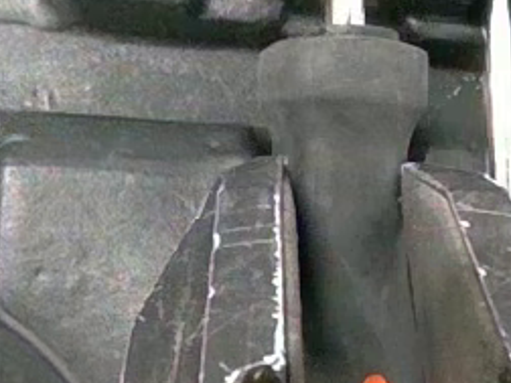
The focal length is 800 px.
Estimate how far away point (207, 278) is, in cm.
7.4
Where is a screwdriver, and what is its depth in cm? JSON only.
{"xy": [343, 90], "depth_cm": 10.0}
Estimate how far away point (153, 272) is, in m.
0.100
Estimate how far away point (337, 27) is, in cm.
10.4
